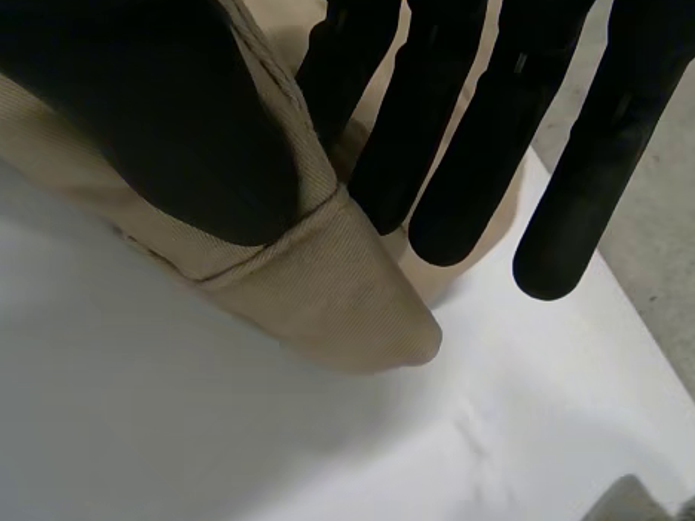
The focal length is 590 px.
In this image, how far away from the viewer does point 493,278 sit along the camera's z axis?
300 millimetres

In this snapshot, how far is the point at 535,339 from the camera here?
11.61 inches

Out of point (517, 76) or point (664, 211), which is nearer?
point (517, 76)

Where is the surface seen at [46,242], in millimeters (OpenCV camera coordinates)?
(-65, -4, 129)

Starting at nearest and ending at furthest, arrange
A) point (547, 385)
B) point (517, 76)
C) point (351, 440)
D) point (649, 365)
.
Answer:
point (517, 76) → point (351, 440) → point (547, 385) → point (649, 365)

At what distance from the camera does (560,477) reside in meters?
0.233

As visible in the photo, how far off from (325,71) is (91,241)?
6.7 cm

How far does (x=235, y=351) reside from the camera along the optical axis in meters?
0.150

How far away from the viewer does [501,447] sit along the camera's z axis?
21.4cm

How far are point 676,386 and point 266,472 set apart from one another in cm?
45.7

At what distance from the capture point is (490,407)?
0.225 meters

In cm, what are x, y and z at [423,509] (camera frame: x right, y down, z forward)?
(2.2, 7.2, 16.5)

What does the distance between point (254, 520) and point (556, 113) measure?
0.526m

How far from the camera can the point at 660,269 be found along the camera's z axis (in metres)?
0.512

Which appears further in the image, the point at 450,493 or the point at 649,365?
the point at 649,365

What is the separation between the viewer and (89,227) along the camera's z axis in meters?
0.139

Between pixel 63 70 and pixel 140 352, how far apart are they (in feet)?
0.244

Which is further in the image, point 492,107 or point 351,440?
point 351,440

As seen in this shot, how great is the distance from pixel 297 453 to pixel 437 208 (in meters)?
0.069

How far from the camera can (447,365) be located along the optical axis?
219mm

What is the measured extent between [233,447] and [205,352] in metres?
0.024

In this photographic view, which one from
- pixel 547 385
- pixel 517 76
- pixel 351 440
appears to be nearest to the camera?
pixel 517 76

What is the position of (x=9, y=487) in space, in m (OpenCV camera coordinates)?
(-0.057, 0.038, 0.098)
